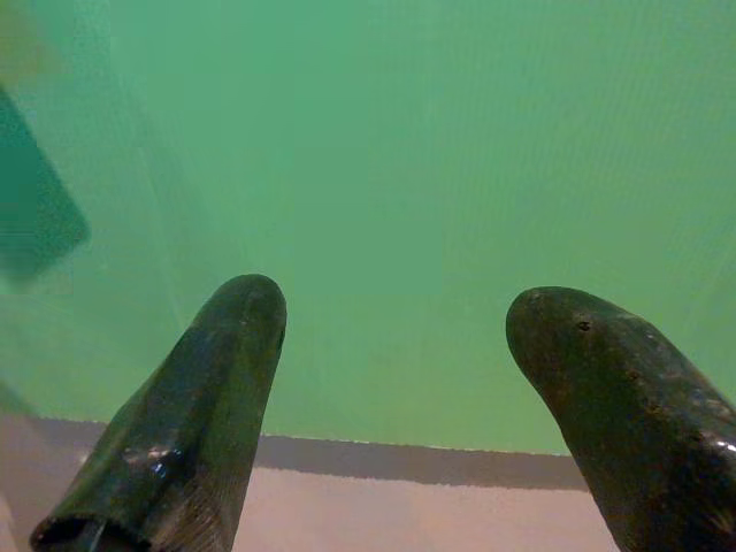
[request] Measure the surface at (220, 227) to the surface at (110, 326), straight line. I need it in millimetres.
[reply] 96 mm
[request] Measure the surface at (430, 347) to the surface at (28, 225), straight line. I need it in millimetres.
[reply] 202 mm
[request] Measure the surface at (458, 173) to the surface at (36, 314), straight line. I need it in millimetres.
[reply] 233 mm
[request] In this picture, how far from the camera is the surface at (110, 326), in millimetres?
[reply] 250 mm
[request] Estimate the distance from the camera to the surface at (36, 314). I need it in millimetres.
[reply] 251 mm
